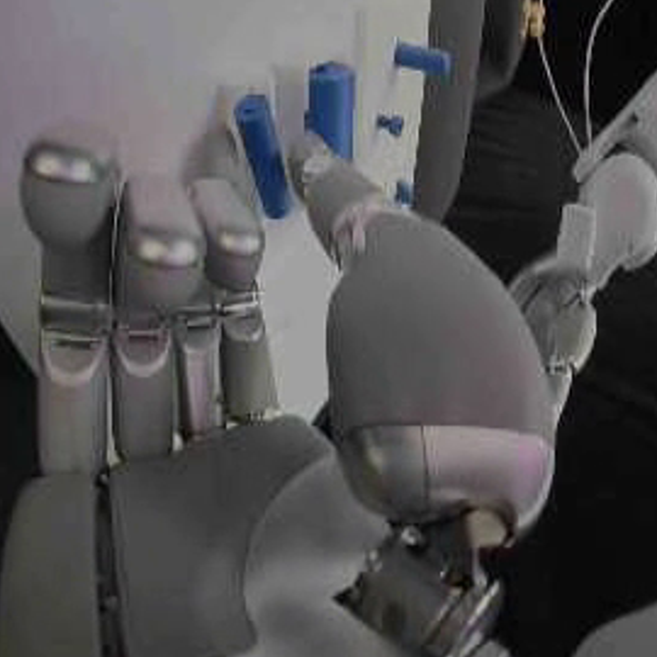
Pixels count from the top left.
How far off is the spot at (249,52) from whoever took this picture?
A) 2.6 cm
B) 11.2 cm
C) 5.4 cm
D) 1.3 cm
B)
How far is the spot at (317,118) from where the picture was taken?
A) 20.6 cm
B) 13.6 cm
B)
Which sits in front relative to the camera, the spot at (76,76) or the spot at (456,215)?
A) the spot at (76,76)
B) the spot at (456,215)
A)
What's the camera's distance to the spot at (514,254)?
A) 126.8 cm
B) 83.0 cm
A)
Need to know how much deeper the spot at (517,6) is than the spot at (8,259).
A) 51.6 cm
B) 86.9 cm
B)
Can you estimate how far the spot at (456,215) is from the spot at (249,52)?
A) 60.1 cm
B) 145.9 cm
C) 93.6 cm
B)
